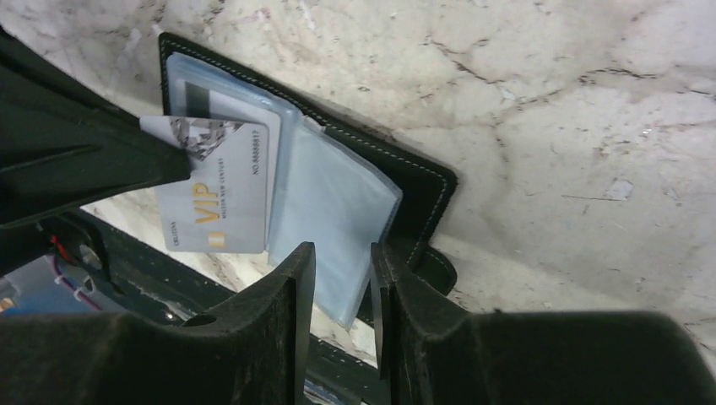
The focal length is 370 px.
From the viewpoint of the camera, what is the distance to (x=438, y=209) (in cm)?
15.1

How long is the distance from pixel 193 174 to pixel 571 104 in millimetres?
162

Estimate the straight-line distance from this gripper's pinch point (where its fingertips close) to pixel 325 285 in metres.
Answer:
0.050

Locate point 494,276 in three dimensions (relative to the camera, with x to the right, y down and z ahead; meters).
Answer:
(0.058, 0.031, 0.159)

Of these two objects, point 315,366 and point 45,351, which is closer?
point 45,351

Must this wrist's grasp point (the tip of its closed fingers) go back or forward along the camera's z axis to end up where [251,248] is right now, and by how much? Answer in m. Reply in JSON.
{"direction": "forward", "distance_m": 0.063}

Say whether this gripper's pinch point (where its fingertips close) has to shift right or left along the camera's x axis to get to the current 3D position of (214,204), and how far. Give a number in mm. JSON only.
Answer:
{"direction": "left", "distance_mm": 69}

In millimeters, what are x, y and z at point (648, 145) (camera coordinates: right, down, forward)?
(88, -18, 111)

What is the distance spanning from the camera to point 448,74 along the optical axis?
0.128m

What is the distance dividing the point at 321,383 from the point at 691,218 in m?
0.250

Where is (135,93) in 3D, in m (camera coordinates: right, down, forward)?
(-0.133, -0.066, 0.214)

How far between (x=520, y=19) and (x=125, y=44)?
0.654 ft

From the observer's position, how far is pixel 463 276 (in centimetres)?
16.7

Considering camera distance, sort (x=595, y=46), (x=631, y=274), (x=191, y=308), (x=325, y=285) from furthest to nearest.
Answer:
(x=191, y=308) → (x=325, y=285) → (x=631, y=274) → (x=595, y=46)

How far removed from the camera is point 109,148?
15.1 cm

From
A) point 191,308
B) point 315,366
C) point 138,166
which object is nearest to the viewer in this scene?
point 138,166

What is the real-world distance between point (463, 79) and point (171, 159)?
128mm

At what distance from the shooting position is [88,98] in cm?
14.8

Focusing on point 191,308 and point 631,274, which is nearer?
point 631,274

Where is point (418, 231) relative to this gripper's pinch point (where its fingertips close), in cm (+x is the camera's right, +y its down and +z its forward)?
(3.2, -0.7, 1.1)

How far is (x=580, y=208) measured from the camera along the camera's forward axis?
12.9 cm

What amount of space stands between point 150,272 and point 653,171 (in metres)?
0.363

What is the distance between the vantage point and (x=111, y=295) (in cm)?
40.1

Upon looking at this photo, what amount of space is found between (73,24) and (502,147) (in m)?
0.245

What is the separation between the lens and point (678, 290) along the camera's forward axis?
0.416ft

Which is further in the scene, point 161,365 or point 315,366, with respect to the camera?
point 315,366

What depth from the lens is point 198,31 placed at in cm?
17.0
